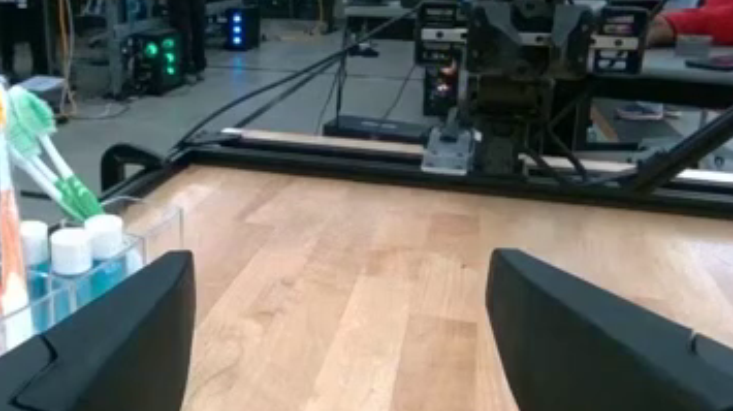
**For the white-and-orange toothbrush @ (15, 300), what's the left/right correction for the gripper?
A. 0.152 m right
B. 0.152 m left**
B.

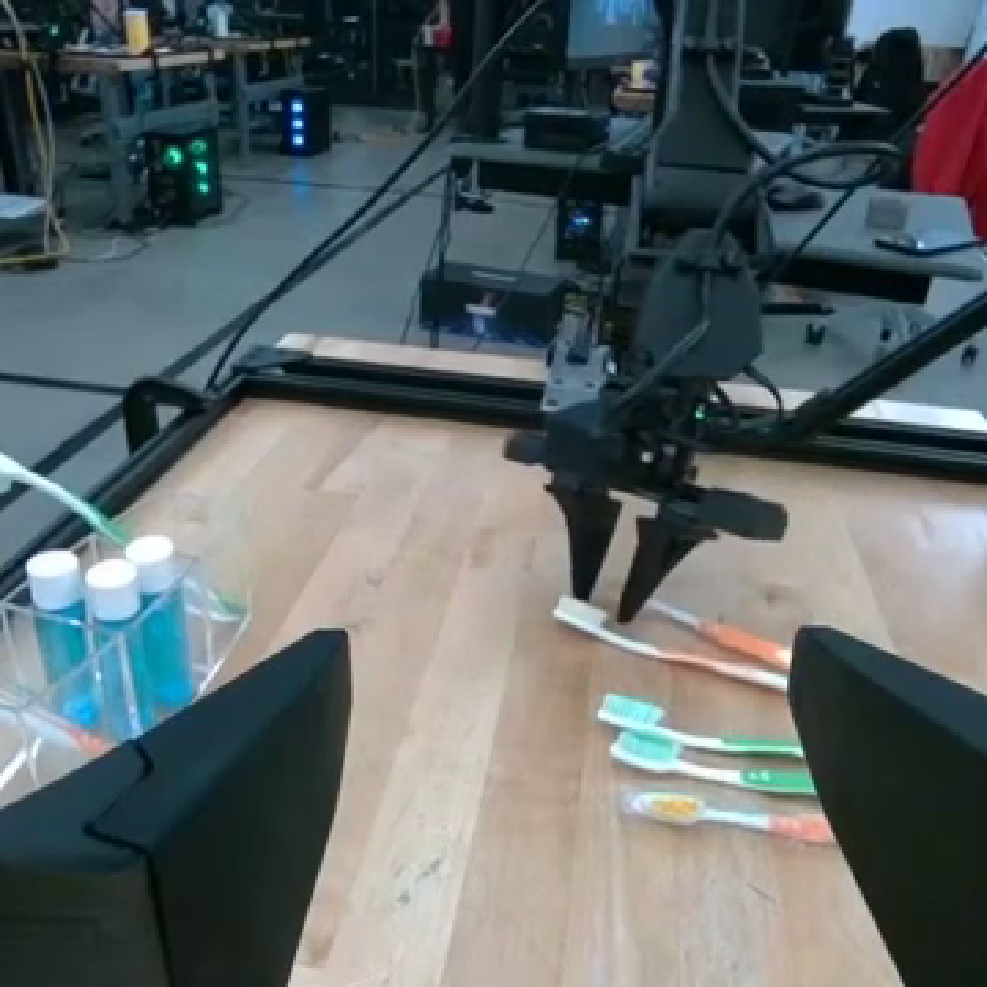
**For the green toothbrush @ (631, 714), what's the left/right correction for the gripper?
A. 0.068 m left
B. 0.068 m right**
B.

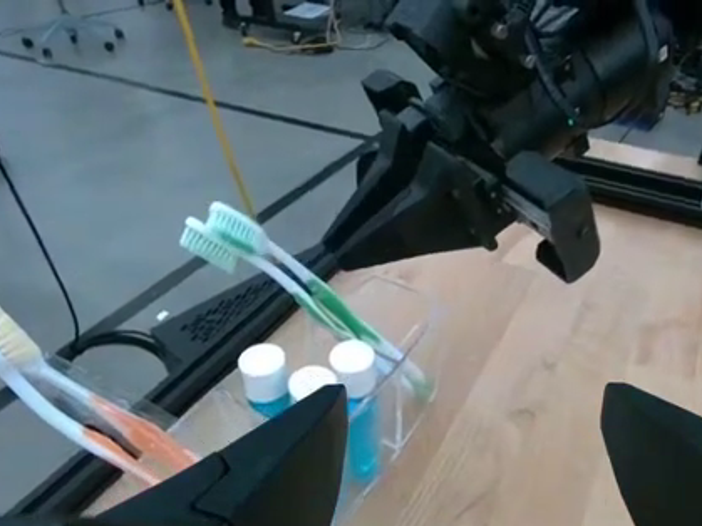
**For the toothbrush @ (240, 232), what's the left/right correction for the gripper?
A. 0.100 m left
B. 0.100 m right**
A.

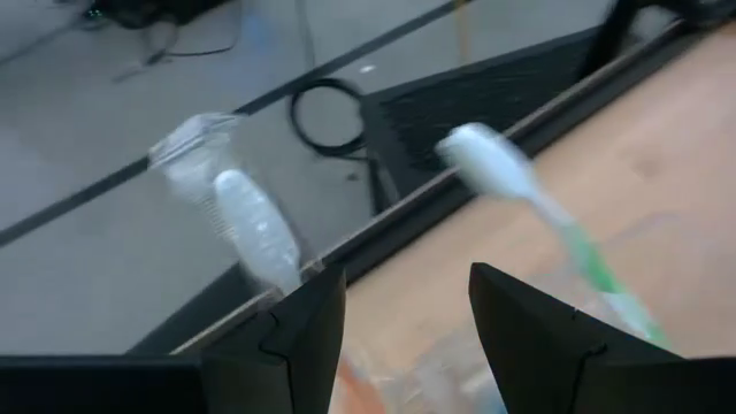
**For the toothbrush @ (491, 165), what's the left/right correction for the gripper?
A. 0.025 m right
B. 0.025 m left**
A.

